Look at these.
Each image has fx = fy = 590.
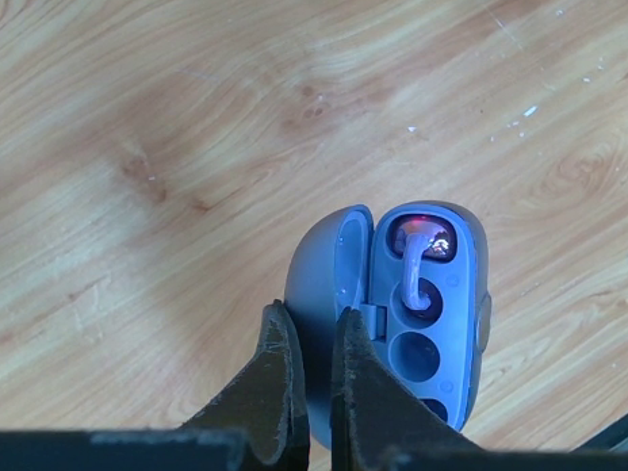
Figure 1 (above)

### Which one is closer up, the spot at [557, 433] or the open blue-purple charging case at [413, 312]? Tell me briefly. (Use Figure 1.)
Should be the open blue-purple charging case at [413, 312].

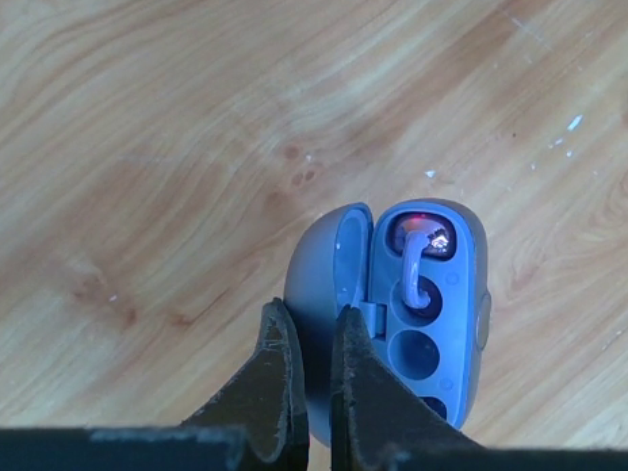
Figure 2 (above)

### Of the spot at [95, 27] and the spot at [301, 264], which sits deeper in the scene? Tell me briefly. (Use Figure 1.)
The more distant is the spot at [95, 27].

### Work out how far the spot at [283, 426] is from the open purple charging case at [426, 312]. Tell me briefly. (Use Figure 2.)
They're about 6.8 cm apart.

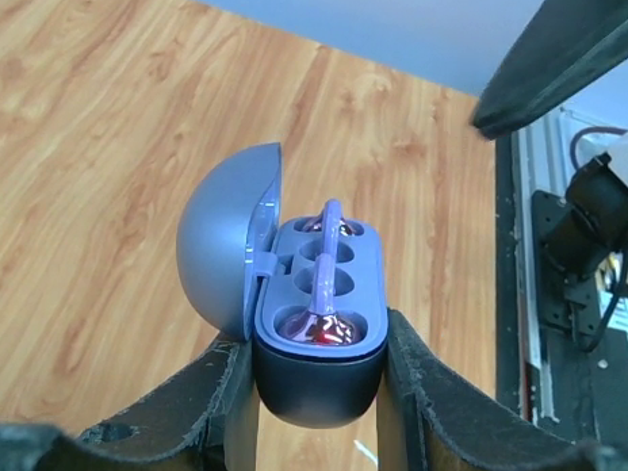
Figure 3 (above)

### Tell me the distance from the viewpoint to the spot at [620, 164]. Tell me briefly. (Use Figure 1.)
It's about 34.0 cm away.

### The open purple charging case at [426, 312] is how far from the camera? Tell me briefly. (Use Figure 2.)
Maybe 13.8 cm.

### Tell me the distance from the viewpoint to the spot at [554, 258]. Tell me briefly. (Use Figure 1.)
Approximately 34.2 cm.

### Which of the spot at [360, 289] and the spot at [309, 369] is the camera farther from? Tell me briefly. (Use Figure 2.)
I think the spot at [360, 289].

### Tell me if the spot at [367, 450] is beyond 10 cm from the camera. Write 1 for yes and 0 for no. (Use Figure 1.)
0

